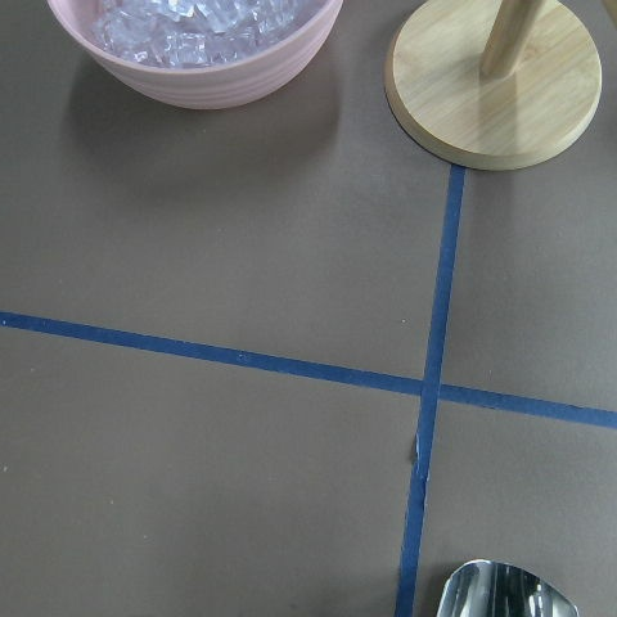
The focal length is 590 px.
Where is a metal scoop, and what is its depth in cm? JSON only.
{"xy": [486, 588], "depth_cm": 33.2}
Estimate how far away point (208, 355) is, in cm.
38.8
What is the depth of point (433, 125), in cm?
40.9
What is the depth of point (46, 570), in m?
0.358
